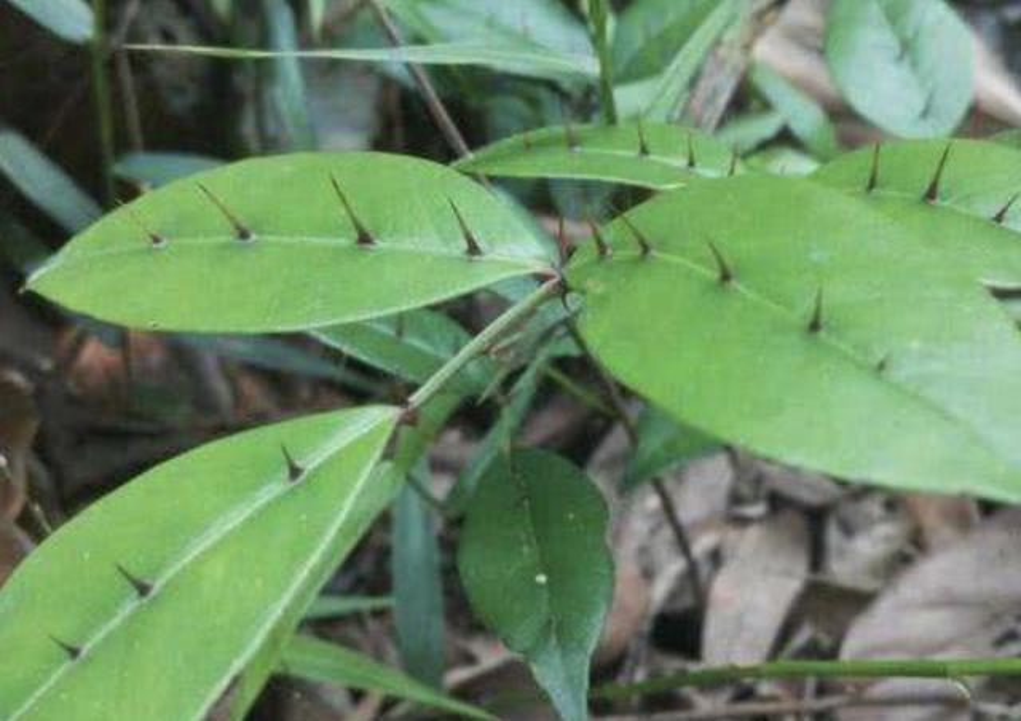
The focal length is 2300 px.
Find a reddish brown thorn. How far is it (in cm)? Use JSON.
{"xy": [353, 217], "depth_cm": 31.6}
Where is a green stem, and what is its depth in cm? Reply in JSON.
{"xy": [484, 342], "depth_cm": 31.2}
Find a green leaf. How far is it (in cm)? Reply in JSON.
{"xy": [292, 244], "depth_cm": 31.9}
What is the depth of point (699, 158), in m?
0.352
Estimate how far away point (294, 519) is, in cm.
29.6
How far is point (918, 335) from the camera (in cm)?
27.1
